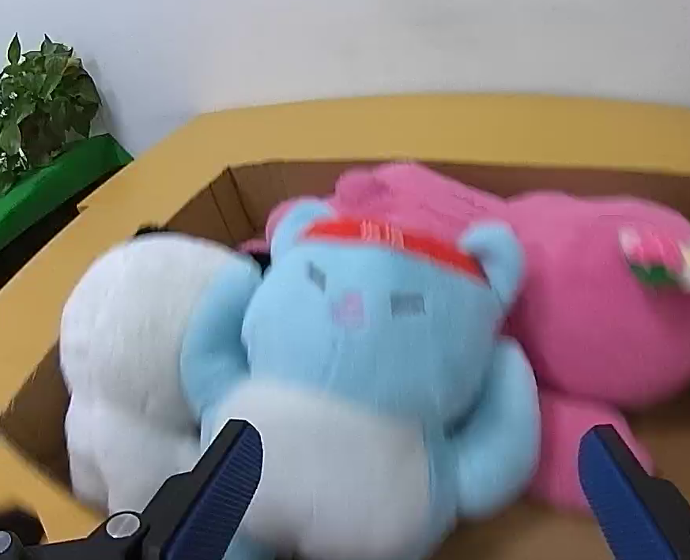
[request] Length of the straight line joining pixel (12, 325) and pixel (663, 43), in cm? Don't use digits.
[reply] one hundred three centimetres
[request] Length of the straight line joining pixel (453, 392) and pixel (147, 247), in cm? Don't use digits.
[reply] twenty centimetres
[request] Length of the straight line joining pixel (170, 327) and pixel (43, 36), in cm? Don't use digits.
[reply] one hundred thirty-five centimetres
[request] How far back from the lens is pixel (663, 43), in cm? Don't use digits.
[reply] fifty-nine centimetres
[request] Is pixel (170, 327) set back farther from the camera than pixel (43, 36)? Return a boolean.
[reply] false
